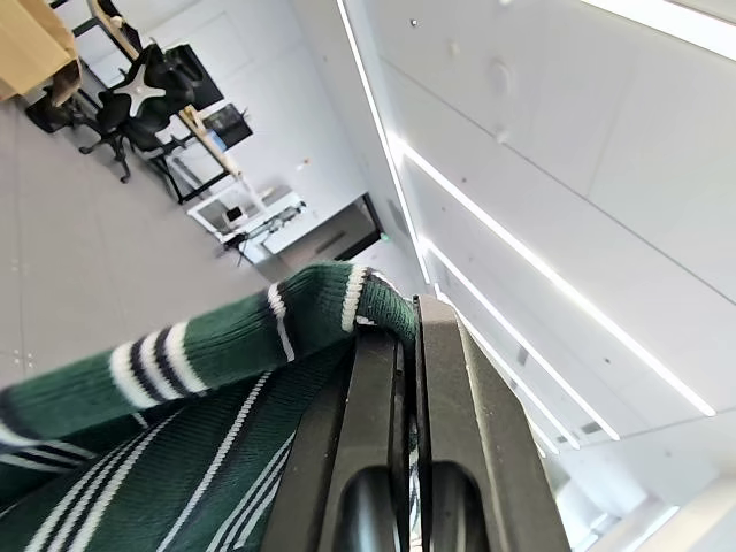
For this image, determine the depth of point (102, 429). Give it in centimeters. 8.4 cm
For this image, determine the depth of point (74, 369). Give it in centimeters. 7.8 cm
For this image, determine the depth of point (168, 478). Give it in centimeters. 8.3 cm
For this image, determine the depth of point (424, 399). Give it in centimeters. 6.1 cm
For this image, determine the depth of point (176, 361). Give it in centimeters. 7.7 cm
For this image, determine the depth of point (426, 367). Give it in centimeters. 6.6 cm
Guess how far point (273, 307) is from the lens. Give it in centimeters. 7.9 cm
